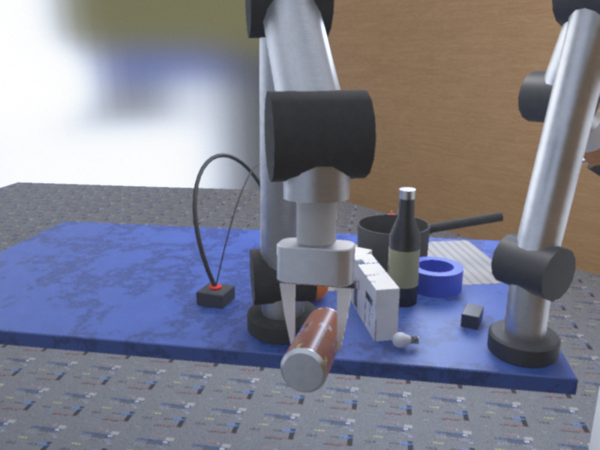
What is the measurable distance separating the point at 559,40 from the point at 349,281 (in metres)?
0.529

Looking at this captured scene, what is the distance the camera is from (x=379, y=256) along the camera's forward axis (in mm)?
1226

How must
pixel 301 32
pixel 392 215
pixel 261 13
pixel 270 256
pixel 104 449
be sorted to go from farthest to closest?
pixel 104 449
pixel 392 215
pixel 270 256
pixel 261 13
pixel 301 32

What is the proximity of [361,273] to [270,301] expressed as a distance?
0.185 meters

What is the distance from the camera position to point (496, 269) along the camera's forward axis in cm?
86.6

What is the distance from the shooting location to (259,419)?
6.992 feet

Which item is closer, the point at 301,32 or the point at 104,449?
the point at 301,32

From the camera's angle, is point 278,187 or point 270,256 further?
point 270,256

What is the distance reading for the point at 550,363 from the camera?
2.791 ft

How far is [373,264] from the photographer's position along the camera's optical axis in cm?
102.0

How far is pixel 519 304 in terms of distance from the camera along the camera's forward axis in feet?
2.793

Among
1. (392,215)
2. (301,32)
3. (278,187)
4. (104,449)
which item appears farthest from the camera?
(104,449)

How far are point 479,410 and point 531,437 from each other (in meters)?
0.217

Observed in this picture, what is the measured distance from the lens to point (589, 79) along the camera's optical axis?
77.1 centimetres

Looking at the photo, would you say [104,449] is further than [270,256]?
Yes

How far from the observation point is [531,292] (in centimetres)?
83.3

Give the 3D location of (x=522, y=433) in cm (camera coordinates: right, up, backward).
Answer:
(83.9, -78.5, -204.3)

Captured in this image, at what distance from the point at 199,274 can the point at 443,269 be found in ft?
1.790

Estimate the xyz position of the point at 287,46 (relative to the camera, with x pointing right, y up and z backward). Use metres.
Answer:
(-0.014, 0.208, -0.630)

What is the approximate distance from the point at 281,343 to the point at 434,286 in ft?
1.185

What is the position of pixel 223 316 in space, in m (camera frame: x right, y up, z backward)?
(-0.145, -0.175, -1.030)

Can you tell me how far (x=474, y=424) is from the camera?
6.863 feet

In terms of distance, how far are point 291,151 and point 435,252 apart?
0.898m
